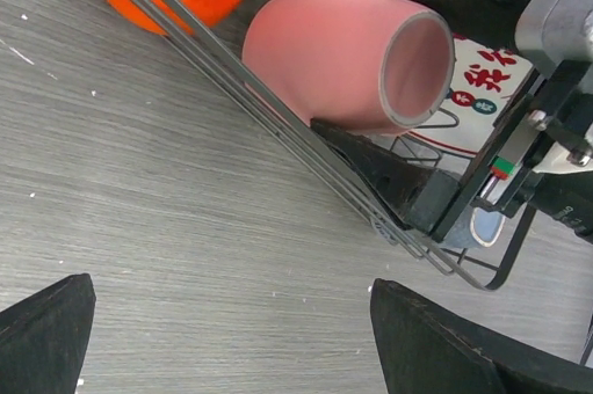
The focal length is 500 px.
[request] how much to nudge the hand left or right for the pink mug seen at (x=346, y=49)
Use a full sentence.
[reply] Centering the tool tip on the pink mug seen at (x=346, y=49) calls for a sideways translation of 5.7 centimeters right.
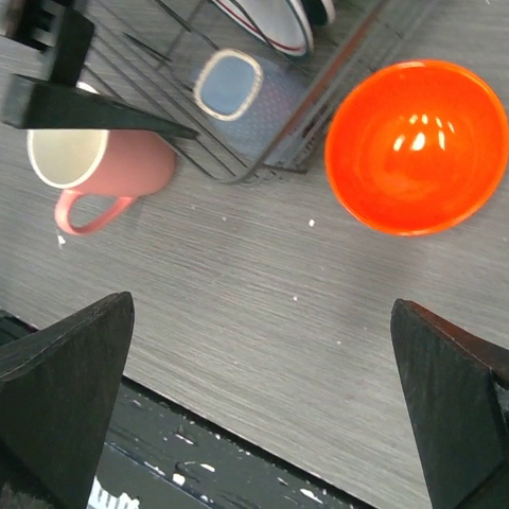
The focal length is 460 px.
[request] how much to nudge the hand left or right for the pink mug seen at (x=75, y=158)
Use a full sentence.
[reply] Centering the tool tip on the pink mug seen at (x=75, y=158) calls for a sideways translation of 16.0 centimeters left.
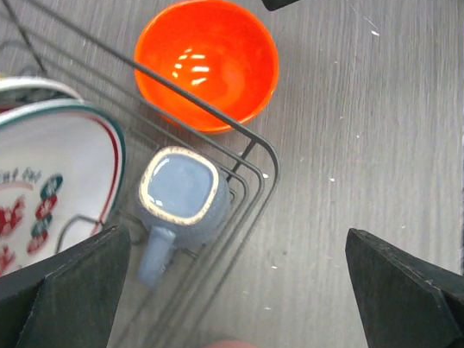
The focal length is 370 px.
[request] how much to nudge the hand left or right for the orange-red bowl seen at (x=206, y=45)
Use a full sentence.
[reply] Centering the tool tip on the orange-red bowl seen at (x=206, y=45) calls for a sideways translation of 2.8 centimeters left.
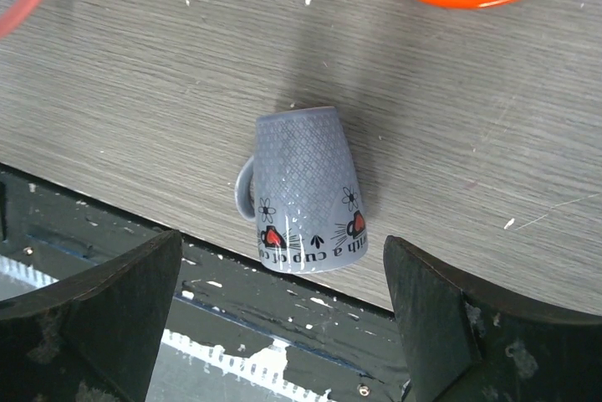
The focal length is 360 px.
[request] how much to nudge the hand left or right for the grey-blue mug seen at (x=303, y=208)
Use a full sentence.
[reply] Centering the tool tip on the grey-blue mug seen at (x=303, y=208) calls for a sideways translation of 1.2 centimeters right.
